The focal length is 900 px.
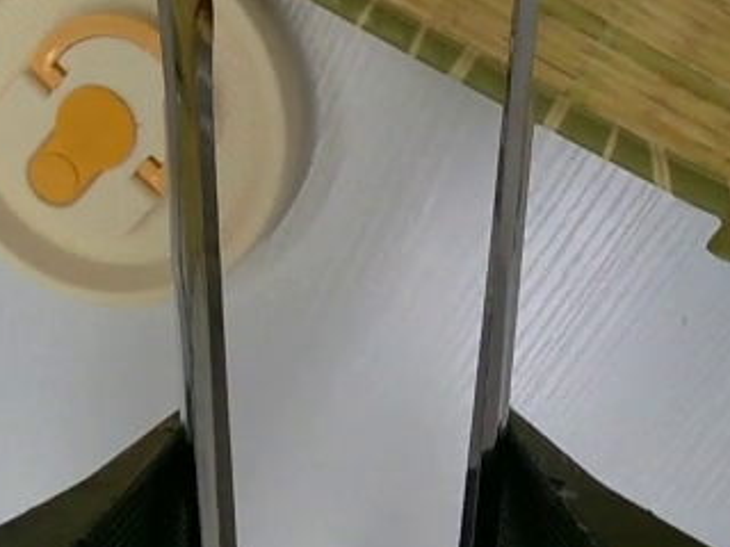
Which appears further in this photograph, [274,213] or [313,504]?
[313,504]

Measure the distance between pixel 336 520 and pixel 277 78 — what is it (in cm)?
16.0

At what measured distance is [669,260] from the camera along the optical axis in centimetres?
27.2

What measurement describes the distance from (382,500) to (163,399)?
0.280 feet

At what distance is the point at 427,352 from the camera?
294mm

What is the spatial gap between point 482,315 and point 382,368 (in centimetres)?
3.8

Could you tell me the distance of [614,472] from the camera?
299 mm

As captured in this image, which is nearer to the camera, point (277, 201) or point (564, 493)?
point (564, 493)

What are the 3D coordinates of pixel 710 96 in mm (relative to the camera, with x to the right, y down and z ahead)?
(94, -48, 243)

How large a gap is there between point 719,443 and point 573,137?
0.383ft

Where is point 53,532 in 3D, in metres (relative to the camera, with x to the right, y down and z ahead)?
(-0.032, 0.026, 0.090)

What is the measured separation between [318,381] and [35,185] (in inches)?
4.34

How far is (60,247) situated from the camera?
0.284 metres

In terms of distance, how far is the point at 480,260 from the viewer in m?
0.281

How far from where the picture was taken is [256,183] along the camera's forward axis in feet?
0.873

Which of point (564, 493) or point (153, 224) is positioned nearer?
point (564, 493)

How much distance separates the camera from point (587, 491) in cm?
10.4

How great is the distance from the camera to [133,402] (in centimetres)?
31.7

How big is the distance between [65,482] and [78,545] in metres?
0.267

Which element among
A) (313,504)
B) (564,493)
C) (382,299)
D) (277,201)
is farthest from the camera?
(313,504)

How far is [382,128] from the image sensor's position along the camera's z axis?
0.271 metres

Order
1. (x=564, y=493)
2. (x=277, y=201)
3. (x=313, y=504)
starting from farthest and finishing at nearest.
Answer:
(x=313, y=504)
(x=277, y=201)
(x=564, y=493)

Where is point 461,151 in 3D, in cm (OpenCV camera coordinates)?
(2.9, -3.7, 27.0)
